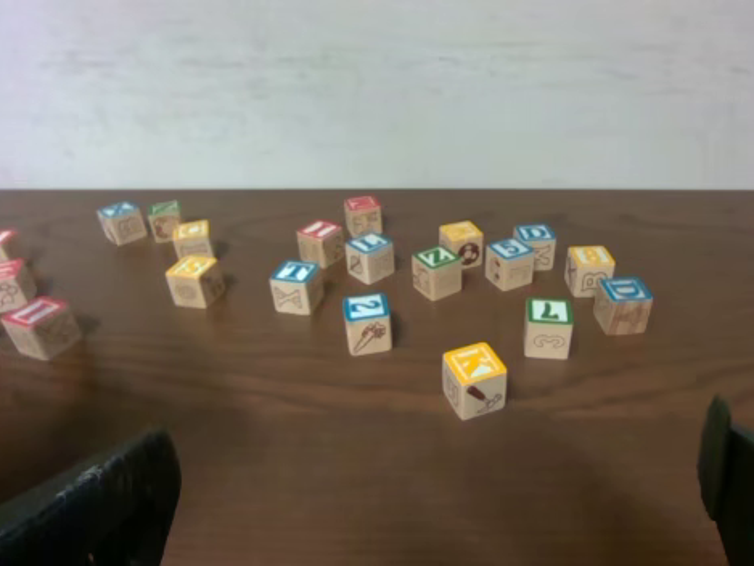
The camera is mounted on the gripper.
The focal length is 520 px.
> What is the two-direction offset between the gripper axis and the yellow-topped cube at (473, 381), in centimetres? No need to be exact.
2 cm right and 10 cm down
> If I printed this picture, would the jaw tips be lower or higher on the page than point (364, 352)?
lower
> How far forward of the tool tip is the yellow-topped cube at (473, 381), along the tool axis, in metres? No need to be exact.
0.18 m
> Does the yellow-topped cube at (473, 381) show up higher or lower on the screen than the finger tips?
higher
